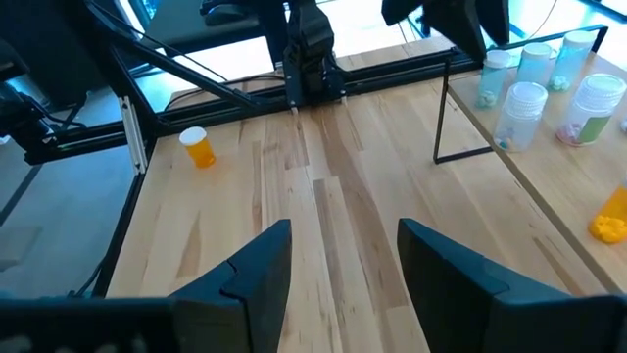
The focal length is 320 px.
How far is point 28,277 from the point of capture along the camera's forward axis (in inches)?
55.23

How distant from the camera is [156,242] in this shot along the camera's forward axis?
1.592 ft

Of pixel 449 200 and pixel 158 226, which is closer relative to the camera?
pixel 449 200

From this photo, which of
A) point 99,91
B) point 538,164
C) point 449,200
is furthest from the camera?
point 99,91

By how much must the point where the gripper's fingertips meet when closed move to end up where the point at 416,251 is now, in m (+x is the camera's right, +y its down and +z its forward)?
(0.017, 0.002, -0.020)

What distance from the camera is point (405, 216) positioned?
0.46 meters

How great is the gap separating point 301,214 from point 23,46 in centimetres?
279.2

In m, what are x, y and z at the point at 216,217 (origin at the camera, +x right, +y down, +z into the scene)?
(-0.164, 0.064, 0.504)

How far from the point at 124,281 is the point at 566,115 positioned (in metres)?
0.57

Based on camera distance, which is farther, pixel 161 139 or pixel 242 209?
pixel 161 139

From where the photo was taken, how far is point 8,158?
2089 millimetres

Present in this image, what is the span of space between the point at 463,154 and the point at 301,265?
31.5 centimetres

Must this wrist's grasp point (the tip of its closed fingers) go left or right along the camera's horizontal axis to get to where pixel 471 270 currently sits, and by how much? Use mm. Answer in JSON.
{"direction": "right", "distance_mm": 23}

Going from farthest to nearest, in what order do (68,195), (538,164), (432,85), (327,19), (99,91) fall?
(99,91), (68,195), (432,85), (327,19), (538,164)

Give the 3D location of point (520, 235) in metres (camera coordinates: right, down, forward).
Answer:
(0.260, 0.076, 0.407)

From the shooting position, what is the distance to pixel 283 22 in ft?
2.96

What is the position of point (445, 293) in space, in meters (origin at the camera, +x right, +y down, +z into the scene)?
(0.030, 0.028, 0.075)

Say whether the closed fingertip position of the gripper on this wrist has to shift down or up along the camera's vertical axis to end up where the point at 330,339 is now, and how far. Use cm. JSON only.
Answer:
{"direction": "down", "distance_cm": 16.4}

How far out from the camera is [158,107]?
28.68 inches

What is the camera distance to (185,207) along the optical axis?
528mm

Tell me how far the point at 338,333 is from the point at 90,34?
0.59 meters

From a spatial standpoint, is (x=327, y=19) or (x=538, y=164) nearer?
(x=538, y=164)

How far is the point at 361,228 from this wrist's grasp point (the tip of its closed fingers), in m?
0.35

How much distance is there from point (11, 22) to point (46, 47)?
7.94 inches

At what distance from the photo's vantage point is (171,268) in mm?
450

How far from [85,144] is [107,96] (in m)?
2.22

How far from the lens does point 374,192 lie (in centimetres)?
49.3
